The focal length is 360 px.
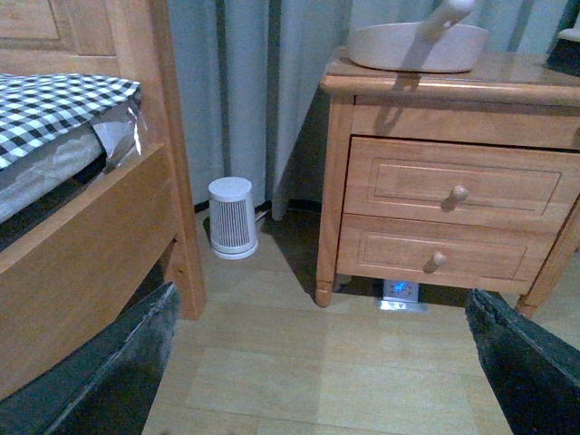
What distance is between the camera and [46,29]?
1.605ft

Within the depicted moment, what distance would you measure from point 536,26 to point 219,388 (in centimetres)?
94.6

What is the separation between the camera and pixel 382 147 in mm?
593

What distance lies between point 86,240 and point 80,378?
35.1 centimetres

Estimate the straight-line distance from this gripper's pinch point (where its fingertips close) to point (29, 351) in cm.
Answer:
31.5

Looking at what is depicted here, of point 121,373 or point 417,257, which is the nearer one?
point 121,373

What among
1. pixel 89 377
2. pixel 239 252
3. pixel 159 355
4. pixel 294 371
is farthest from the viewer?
pixel 239 252

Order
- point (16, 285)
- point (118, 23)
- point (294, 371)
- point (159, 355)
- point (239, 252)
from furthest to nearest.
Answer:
1. point (239, 252)
2. point (294, 371)
3. point (118, 23)
4. point (16, 285)
5. point (159, 355)

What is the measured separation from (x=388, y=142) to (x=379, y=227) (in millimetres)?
166

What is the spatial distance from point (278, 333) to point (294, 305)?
8.7cm

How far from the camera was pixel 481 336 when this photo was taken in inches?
3.66

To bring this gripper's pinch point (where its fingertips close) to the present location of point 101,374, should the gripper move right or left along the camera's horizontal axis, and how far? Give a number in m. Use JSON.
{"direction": "left", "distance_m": 0.044}

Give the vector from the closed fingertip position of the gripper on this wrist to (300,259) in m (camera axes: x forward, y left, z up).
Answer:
(0.863, -0.019, -0.078)

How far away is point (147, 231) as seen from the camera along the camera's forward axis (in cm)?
50.8

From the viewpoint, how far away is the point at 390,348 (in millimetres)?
725

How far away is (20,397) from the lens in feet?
0.200

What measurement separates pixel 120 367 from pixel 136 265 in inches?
17.46

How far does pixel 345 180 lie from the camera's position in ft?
2.079

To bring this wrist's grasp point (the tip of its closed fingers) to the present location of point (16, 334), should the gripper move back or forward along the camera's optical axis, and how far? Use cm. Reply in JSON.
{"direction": "forward", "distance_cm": 18.8}

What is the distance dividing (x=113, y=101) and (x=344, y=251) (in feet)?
1.590

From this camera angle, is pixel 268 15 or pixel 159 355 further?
pixel 268 15

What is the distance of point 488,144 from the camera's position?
0.571 m

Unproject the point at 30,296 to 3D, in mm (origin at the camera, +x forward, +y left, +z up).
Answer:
(301, 218, -63)

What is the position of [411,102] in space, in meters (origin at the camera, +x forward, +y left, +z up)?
(0.546, -0.185, 0.181)

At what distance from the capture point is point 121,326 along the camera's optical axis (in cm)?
7.9

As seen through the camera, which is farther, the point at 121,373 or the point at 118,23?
the point at 118,23

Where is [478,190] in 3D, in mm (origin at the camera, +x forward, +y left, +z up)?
(605, -316, 53)
